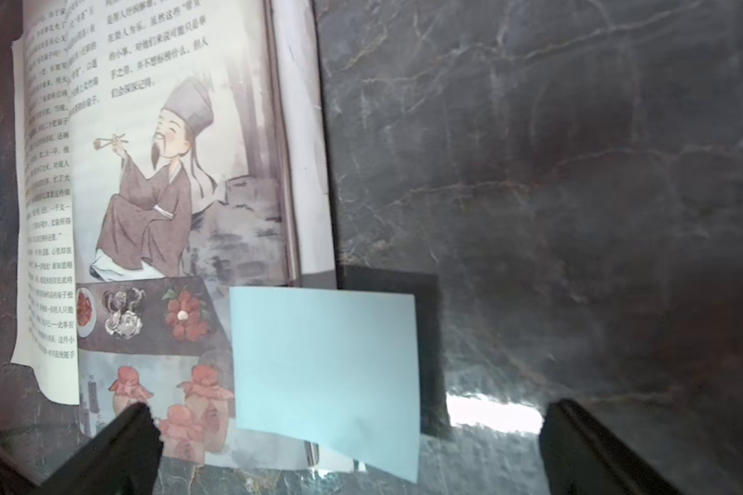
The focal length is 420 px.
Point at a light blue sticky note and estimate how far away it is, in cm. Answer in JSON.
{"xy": [325, 355], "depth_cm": 15.5}
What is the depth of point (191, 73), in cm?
18.8
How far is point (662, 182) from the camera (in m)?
0.103
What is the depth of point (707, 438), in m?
0.097
